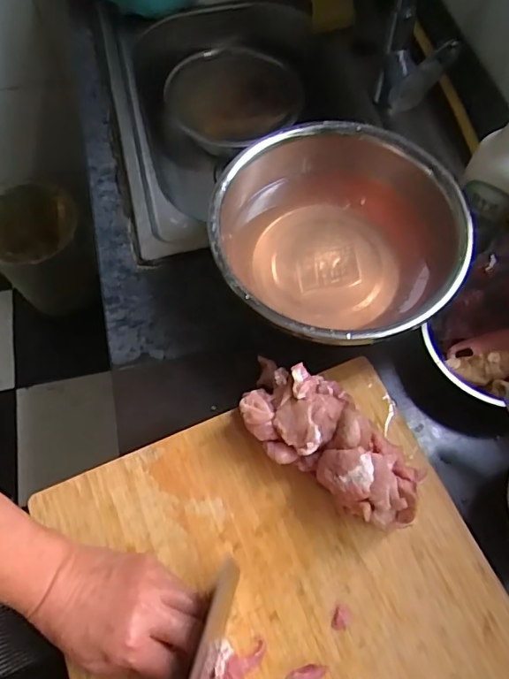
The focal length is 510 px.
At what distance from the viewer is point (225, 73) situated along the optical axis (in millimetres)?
884

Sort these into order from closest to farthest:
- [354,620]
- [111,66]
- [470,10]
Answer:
1. [354,620]
2. [470,10]
3. [111,66]

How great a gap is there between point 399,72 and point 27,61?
720 mm

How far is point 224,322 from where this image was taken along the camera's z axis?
0.569 meters

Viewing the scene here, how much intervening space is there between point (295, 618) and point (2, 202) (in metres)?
1.138

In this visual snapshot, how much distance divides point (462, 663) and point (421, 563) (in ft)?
0.250

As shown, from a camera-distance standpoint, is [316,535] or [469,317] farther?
[469,317]

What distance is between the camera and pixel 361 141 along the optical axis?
1.758 ft

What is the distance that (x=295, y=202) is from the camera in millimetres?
580

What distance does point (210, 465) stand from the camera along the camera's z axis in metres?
0.479

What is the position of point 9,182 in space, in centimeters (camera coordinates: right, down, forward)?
(-56.5, -36.2, 118.0)

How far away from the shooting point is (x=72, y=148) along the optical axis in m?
1.121

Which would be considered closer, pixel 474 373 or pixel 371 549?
pixel 371 549

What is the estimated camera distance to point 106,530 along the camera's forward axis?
45.1cm

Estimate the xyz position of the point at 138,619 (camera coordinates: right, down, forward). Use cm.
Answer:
(-8.2, 19.6, 35.9)

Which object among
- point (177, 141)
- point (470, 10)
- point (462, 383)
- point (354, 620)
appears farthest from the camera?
point (177, 141)

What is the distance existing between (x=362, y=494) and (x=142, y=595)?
0.597ft

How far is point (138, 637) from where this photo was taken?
356 mm

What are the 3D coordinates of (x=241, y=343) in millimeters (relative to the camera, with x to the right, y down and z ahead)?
(-14, 4, 548)

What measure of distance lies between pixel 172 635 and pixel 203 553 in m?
0.081

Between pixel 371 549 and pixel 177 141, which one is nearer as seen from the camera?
pixel 371 549

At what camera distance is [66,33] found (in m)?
0.933

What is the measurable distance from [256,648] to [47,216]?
1.059 m
